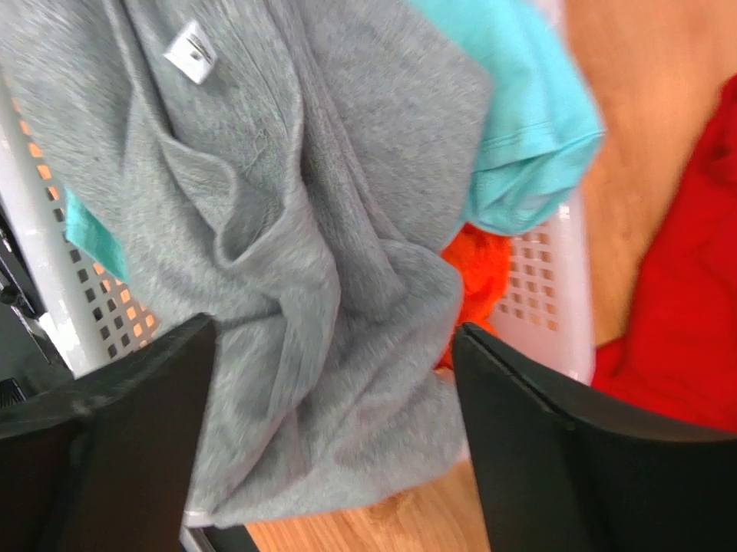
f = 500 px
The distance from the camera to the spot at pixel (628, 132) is thirty-seven centimetres.
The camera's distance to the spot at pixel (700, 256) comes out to thirty-nine centimetres.
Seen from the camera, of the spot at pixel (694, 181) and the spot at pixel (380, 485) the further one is the spot at pixel (694, 181).
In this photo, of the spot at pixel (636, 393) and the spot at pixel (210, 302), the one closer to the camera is the spot at pixel (210, 302).
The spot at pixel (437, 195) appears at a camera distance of twenty-three centimetres.
